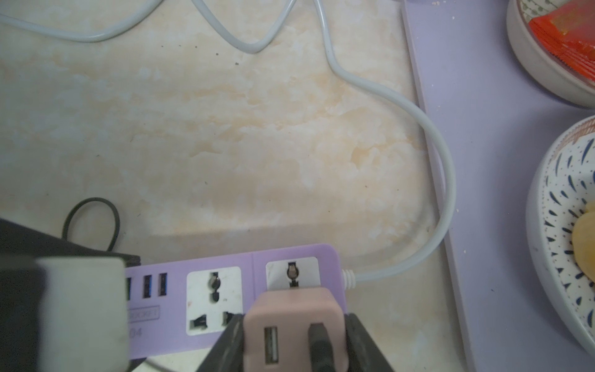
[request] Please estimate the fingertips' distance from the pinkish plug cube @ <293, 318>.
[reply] 17 millimetres
